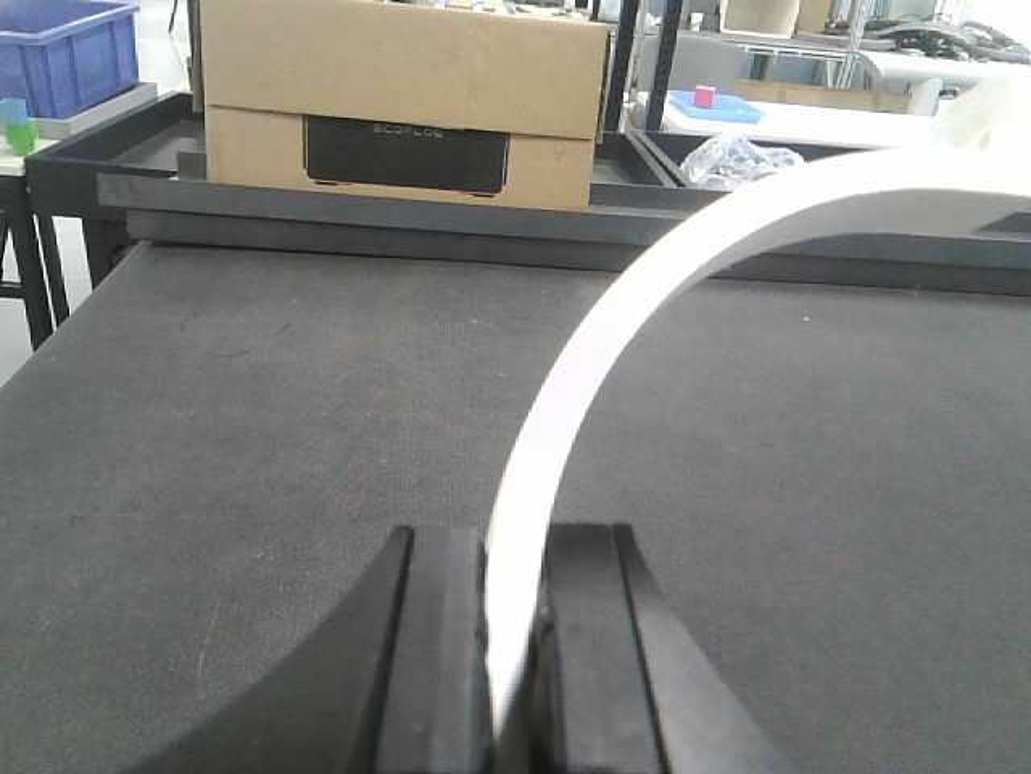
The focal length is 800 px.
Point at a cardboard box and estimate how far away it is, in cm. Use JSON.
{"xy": [334, 95], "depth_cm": 92.4}
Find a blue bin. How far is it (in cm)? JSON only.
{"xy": [66, 49], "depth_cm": 142.8}
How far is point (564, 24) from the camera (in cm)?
89.3
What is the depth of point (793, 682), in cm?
47.1
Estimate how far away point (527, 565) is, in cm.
9.7
